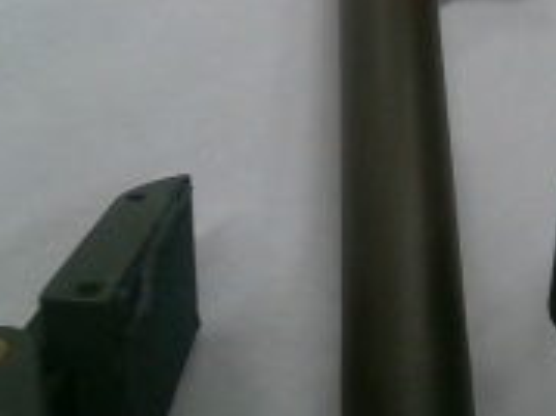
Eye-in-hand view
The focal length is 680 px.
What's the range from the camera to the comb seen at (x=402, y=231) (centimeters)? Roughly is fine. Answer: 10
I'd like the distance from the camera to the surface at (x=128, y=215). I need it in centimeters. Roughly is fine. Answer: 8
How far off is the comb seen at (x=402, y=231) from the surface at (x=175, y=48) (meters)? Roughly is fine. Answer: 0.06
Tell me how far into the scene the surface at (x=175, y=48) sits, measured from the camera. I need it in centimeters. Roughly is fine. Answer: 13
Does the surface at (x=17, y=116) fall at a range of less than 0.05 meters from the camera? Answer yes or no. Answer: no
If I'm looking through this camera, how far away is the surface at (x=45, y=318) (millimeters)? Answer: 66
